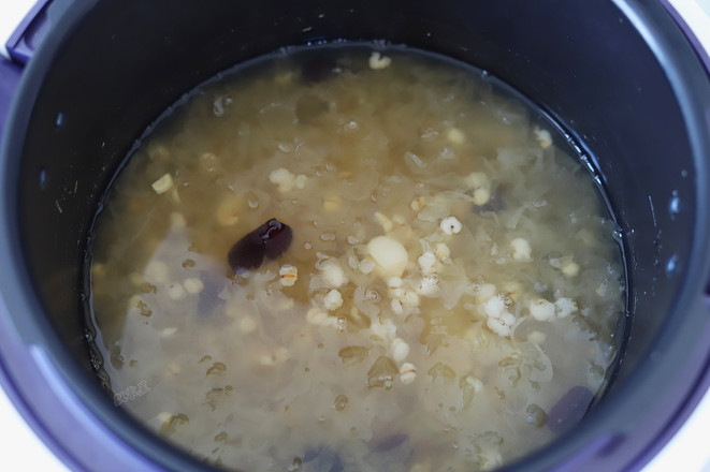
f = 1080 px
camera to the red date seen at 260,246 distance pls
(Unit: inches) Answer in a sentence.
In this image, the depth of the red date seen at 260,246 is roughly 15.3 inches.
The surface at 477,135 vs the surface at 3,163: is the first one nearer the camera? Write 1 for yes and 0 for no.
0
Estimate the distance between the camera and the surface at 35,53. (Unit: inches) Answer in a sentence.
The camera is separated from the surface at 35,53 by 13.2 inches.
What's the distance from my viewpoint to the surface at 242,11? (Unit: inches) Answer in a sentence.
The estimated depth of the surface at 242,11 from the camera is 16.1 inches.
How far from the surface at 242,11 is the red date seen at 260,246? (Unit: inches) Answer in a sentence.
As the crow flies, the red date seen at 260,246 to the surface at 242,11 is 3.6 inches.
